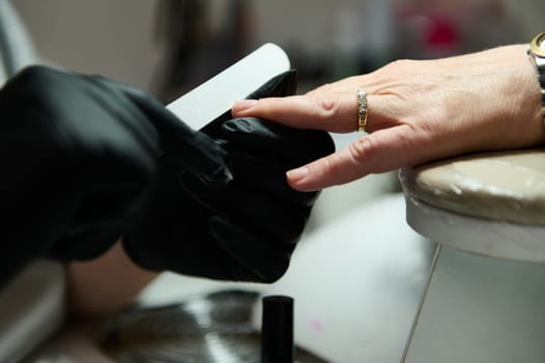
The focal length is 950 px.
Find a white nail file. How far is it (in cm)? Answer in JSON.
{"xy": [230, 86], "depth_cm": 43.6}
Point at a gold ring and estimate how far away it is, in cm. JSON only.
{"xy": [362, 110], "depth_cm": 43.7}
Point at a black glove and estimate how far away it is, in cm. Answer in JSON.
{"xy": [235, 206], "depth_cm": 43.7}
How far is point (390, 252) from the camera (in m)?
0.533
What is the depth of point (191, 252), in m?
0.485
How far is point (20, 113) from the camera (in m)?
0.342
